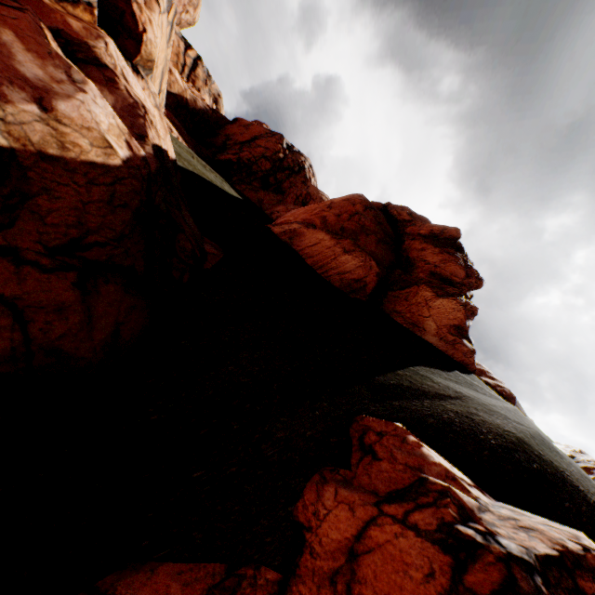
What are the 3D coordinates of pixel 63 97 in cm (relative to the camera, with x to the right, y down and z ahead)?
(-438, -376, 558)

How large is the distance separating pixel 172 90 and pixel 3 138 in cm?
2879

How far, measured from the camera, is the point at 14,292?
185 inches

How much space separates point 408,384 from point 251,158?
29.2m

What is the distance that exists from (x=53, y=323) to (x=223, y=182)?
20.4 meters

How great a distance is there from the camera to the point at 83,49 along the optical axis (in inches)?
306

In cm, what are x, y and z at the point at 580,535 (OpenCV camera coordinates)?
(376, 317, 395)

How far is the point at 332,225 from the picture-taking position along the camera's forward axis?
17.2m

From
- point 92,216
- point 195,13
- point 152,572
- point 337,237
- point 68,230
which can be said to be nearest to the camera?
point 152,572

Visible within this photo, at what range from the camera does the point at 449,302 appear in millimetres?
13672

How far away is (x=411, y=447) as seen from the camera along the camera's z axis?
203 inches

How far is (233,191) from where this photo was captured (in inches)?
908

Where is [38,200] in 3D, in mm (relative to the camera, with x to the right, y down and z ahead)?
(-4569, -1714, 5250)

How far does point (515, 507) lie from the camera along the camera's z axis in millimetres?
4996

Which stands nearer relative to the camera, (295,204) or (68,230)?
(68,230)

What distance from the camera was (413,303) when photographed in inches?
573

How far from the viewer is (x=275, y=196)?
32.2 m

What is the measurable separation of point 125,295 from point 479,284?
17.2m

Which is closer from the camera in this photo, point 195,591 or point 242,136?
point 195,591

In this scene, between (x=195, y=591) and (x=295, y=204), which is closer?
(x=195, y=591)

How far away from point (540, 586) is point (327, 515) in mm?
2379

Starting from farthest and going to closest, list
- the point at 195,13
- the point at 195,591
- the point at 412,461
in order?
the point at 195,13, the point at 412,461, the point at 195,591

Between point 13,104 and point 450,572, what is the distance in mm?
9147
